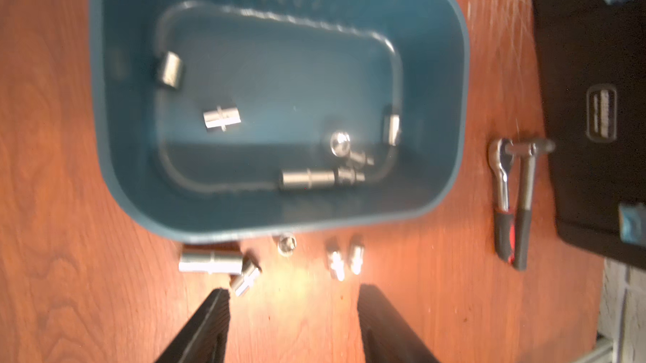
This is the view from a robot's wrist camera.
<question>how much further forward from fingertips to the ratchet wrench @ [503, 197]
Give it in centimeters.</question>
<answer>18.5 cm.</answer>
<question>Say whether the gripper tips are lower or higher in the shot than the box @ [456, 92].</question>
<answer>Lower.</answer>
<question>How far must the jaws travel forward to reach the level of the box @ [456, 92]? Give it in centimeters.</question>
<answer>13.7 cm.</answer>
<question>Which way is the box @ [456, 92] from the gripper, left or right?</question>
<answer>Right.</answer>
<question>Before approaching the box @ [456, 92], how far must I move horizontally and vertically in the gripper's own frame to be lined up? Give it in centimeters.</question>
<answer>Right: 13.1 cm, up: 4.1 cm.</answer>
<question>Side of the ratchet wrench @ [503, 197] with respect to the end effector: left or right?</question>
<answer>Right.</answer>
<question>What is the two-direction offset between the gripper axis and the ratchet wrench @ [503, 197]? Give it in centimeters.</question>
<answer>Right: 25.9 cm, down: 9.3 cm.</answer>
